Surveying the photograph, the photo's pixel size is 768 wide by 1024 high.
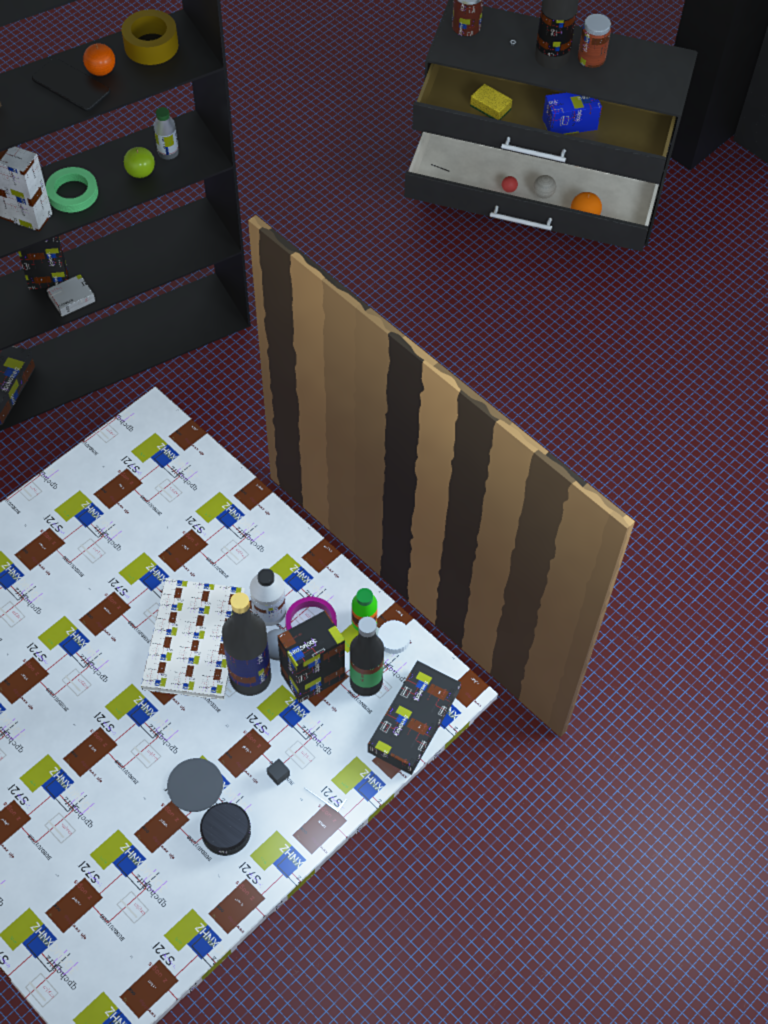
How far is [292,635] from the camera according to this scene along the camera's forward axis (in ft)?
8.419

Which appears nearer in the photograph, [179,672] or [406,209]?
[179,672]

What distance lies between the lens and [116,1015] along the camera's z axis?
2397 millimetres

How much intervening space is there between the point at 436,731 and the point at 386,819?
0.696 meters

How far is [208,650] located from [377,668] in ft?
1.069

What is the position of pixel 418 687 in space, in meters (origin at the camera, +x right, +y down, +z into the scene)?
(0.061, 0.311, 2.651)

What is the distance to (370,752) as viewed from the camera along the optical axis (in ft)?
8.608

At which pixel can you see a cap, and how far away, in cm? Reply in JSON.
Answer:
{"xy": [394, 636], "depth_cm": 272.5}

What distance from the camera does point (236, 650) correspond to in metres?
2.521

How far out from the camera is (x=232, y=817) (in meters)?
2.530

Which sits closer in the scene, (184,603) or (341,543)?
(184,603)

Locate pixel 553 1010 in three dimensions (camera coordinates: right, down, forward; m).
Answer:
(0.349, 1.027, 3.081)

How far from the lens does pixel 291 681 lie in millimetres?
2645

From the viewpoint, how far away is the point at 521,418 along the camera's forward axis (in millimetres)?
3825

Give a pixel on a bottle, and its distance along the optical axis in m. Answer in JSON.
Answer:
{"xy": [246, 648], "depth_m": 2.517}

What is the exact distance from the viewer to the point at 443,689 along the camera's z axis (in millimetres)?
2650

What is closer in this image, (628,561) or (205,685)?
(205,685)

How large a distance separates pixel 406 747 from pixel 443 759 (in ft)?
2.559

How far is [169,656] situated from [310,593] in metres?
0.287
